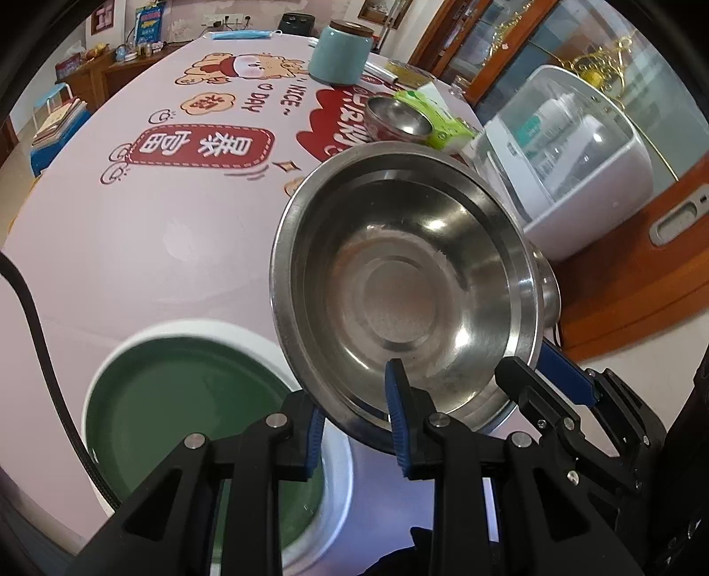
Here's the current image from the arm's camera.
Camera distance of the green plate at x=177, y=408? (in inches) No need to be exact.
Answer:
6 in.
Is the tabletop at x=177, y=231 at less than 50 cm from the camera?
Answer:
Yes.
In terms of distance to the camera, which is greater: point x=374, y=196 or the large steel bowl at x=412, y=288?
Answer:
The large steel bowl at x=412, y=288.
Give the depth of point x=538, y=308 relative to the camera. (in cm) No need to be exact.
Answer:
13 cm.
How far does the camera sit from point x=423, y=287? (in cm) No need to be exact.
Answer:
16 cm.
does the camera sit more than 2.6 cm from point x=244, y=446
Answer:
Yes.
